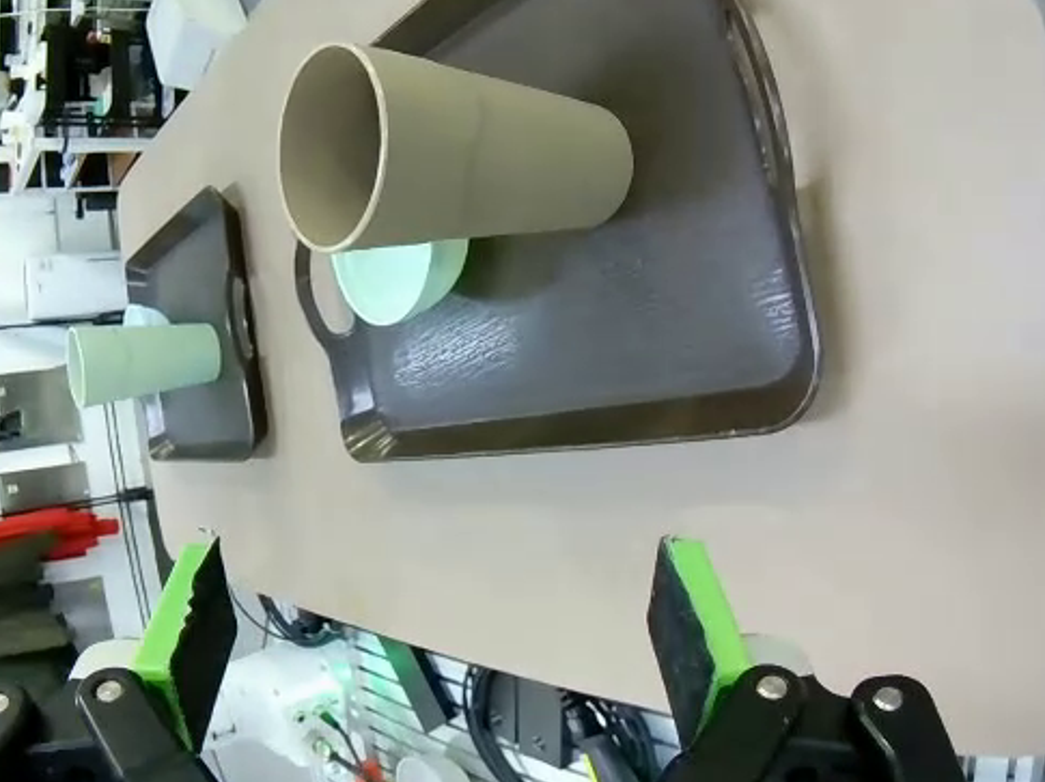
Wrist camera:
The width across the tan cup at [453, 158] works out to 7.1 centimeters.
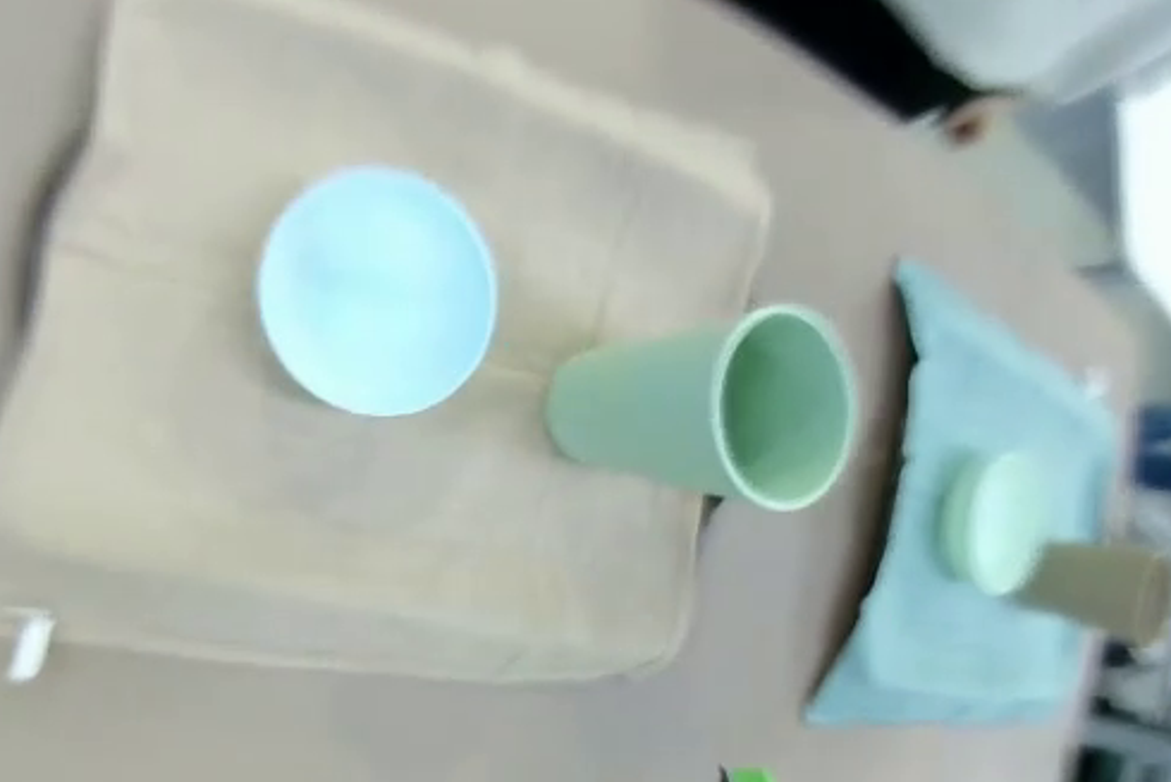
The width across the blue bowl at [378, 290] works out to 11.6 centimeters.
